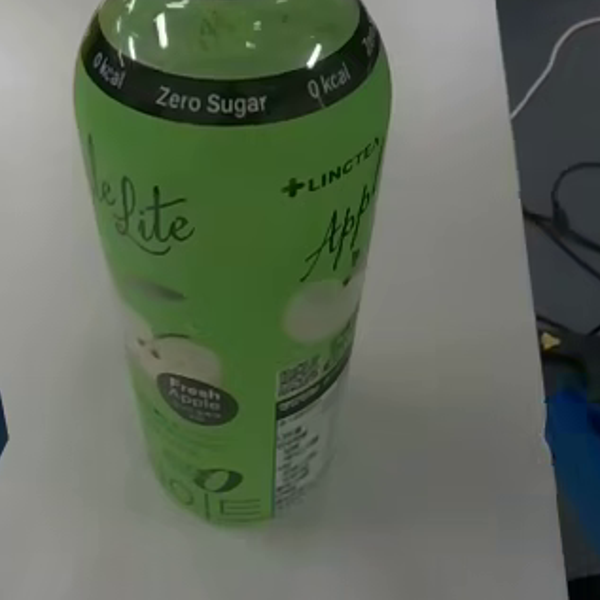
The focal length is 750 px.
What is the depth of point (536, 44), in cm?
178.2
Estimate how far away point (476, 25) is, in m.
0.453
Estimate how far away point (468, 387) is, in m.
0.276
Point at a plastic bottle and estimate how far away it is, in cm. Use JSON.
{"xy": [231, 156], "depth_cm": 12.5}
